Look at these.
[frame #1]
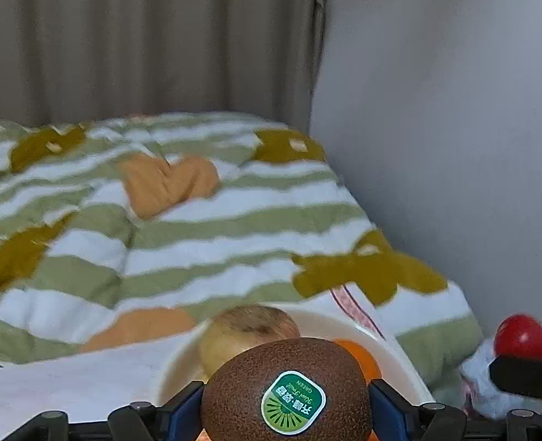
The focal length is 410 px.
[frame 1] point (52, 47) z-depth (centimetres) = 106
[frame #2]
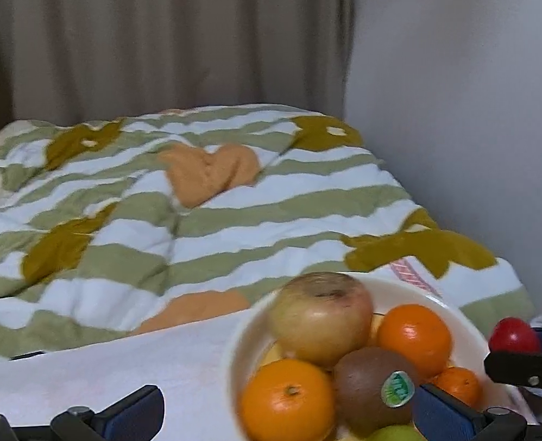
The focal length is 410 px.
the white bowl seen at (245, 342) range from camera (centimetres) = 27
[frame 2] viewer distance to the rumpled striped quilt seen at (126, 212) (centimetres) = 69
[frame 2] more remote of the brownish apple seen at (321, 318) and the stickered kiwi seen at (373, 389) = brownish apple
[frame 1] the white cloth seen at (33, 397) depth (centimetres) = 26
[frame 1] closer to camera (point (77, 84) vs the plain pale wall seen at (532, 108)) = plain pale wall seen at (532, 108)
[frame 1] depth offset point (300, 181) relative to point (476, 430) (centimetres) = 82
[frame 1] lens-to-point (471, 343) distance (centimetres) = 51
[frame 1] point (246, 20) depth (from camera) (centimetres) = 123
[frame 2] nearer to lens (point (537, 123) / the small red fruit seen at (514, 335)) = small red fruit seen at (514, 335)
